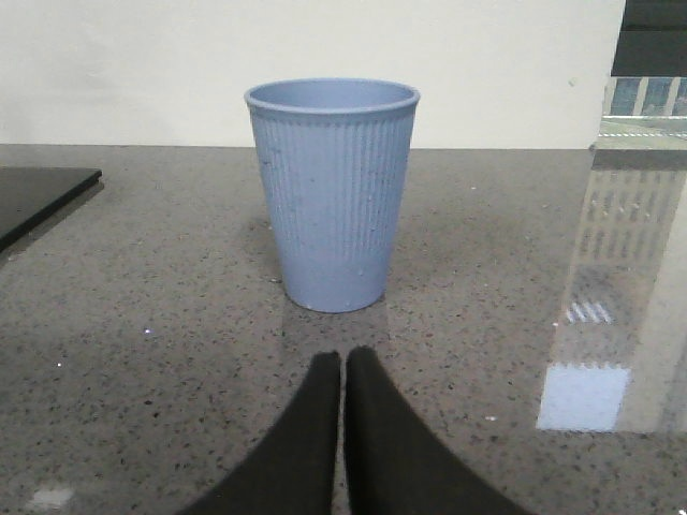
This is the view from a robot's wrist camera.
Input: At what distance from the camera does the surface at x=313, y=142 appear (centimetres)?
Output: 22.1 centimetres
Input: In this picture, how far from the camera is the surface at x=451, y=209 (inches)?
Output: 15.9 inches
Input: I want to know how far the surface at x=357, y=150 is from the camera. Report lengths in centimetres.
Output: 22.4 centimetres
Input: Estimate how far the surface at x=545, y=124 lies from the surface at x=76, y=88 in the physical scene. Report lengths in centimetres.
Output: 48.1 centimetres
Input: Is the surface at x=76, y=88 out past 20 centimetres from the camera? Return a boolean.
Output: true
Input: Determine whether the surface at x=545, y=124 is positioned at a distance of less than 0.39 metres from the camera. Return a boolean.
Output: false
